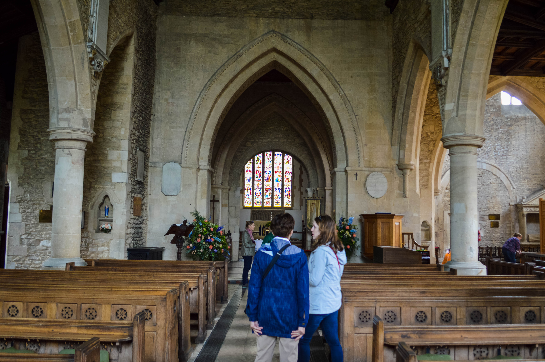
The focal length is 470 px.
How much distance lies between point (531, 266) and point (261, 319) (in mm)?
5205

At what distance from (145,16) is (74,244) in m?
5.69

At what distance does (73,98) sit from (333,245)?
5568 mm

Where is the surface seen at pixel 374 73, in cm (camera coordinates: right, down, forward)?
(250, -264, 1153)

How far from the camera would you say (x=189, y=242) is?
10.6 meters

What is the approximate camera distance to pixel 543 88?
44.0 ft

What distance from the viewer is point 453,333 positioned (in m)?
2.79

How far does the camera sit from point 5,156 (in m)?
11.6

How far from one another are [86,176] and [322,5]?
22.5 feet

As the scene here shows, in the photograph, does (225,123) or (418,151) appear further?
(225,123)

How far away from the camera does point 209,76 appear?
37.7ft

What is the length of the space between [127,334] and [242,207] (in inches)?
739

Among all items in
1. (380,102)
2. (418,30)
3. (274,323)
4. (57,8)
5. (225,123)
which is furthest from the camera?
(225,123)

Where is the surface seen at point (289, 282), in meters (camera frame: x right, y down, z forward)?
(0.11, 0.62, 2.91)

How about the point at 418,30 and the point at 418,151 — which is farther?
the point at 418,151

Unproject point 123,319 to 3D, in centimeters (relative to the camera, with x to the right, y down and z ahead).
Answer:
(-118, 110, 385)

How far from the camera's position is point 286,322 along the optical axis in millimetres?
2880

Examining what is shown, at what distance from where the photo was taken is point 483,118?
8.38 metres

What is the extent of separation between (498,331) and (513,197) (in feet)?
56.1

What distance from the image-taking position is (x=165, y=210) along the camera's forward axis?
11115 mm

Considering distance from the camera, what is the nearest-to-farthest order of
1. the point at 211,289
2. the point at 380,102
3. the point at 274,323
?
the point at 274,323
the point at 211,289
the point at 380,102

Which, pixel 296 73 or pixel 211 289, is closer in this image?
pixel 211 289

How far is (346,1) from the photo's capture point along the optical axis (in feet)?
38.3
